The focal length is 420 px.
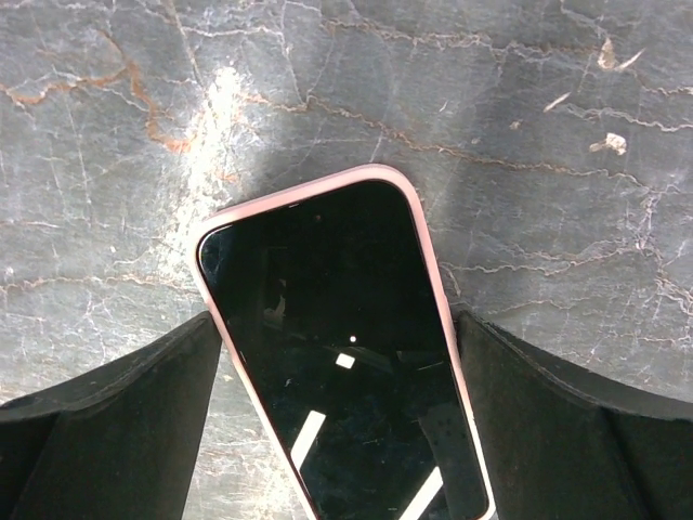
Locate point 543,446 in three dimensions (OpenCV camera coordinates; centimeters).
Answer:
(4.0, 3.8, 8.5)

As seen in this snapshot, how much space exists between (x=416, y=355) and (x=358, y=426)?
0.120 feet

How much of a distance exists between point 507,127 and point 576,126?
0.021 metres

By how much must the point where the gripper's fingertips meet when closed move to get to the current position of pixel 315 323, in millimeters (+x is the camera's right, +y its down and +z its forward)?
(-8, 1, -3)

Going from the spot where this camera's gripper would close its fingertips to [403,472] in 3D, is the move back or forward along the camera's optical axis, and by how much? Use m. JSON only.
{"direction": "forward", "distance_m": 0.019}

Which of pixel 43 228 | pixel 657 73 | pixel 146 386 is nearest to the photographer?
pixel 146 386

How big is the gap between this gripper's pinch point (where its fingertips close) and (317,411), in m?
0.037

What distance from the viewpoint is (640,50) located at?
12.0 cm

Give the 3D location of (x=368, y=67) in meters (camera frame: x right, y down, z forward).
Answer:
(0.007, -0.057, 0.124)

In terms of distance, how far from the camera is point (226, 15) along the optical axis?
0.120 metres

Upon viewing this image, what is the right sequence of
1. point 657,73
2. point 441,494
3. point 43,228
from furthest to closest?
point 441,494, point 43,228, point 657,73

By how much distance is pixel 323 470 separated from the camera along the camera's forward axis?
0.168m

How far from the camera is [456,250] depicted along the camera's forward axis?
0.469ft

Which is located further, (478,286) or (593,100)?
(478,286)

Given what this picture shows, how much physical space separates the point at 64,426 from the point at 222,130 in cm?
9.4

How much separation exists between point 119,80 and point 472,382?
0.141 metres

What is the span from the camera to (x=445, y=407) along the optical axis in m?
0.158

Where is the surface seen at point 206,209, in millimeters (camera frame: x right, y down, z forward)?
(-46, -17, 140)

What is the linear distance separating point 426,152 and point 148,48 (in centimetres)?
8.8

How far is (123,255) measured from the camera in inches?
5.75

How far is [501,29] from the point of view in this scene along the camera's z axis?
11.9cm

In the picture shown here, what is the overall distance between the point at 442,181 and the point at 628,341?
0.093 meters

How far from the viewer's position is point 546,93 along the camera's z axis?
0.125 meters

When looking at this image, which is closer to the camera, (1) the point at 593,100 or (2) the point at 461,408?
(1) the point at 593,100

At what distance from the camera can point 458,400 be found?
157 mm

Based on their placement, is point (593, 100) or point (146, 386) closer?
point (146, 386)

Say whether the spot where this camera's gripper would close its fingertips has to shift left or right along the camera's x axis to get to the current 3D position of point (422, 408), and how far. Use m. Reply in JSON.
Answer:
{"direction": "right", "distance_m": 0.031}
